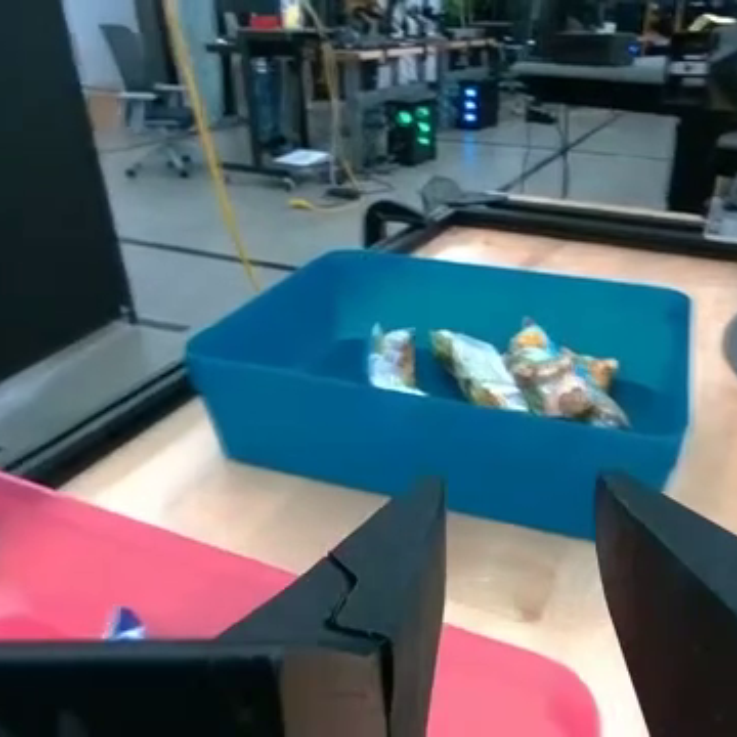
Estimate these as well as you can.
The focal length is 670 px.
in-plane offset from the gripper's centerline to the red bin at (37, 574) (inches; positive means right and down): -6.6, +3.9
